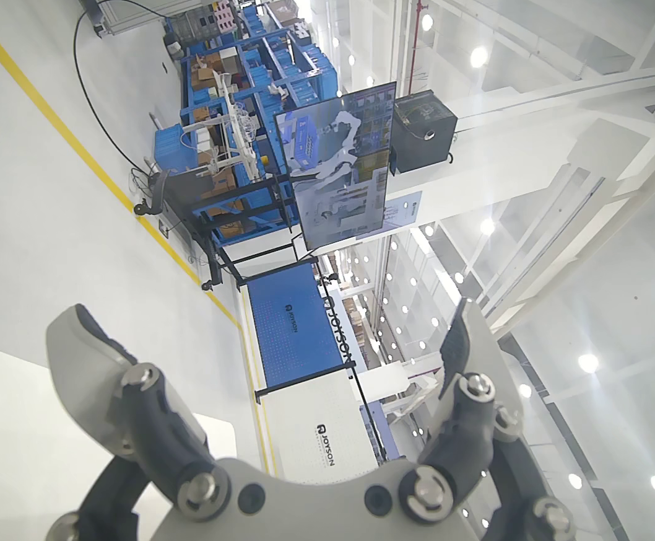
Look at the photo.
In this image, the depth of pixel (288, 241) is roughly 3.36 meters.
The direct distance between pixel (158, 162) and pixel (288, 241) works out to 1.47 meters.
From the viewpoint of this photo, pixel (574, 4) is 2.59 meters away.
